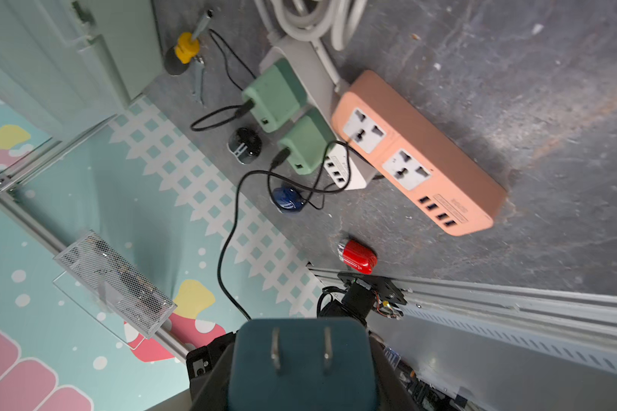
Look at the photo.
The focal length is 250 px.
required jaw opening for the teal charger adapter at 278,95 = 51 mm
